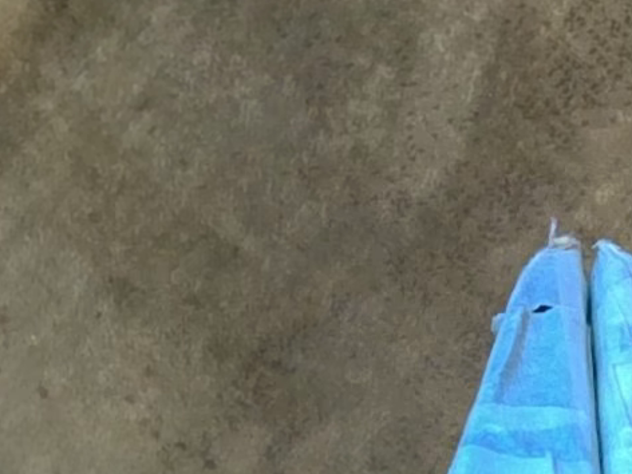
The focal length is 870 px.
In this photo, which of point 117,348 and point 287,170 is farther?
point 117,348

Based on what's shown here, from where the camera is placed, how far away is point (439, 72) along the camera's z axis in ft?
1.537

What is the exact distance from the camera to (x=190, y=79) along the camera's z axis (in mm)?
501

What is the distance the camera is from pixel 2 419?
56.2cm

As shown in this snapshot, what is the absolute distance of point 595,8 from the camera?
444mm

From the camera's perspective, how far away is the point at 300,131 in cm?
49.1

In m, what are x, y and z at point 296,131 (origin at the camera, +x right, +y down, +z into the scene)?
(-0.008, -0.057, 0.492)

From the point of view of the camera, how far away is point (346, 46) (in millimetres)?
478

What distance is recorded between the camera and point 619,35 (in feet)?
1.454

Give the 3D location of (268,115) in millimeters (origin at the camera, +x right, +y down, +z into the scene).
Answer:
(-23, -65, 494)

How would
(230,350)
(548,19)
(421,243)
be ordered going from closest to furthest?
(548,19), (421,243), (230,350)

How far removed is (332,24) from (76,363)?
248 mm

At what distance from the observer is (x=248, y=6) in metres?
0.487

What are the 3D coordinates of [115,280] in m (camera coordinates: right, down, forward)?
(-0.110, 0.026, 0.530)

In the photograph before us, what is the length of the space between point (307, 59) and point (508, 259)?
153mm

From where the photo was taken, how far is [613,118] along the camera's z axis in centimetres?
45.0

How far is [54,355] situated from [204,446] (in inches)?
4.01

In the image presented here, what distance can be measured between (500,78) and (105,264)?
0.248 metres

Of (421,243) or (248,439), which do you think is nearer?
(421,243)

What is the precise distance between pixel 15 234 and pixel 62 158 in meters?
0.054

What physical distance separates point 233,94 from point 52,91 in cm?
10.0

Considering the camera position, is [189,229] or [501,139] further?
[189,229]

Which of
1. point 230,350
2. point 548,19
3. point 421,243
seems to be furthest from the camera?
point 230,350
